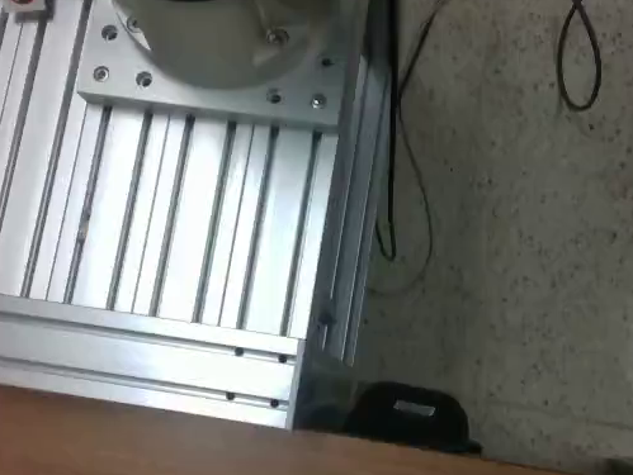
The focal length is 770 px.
Between pixel (539, 402) and pixel (157, 212), the lens is nearest to pixel (157, 212).
Between the ribbed aluminium platform @ (174, 242) and pixel (620, 333), the lens is nearest to the ribbed aluminium platform @ (174, 242).
Between pixel (222, 95) and pixel (627, 219), the lens is nearest to pixel (222, 95).
From the lens, the wooden table @ (75, 471) is about 564mm away.
Pixel (6, 355) appears at a camera distance of 524mm.
The range from the camera to pixel (452, 457) is 543mm.
The real-world distance between the ribbed aluminium platform @ (174, 242) and the wooden table @ (75, 471) is approximately 189mm.
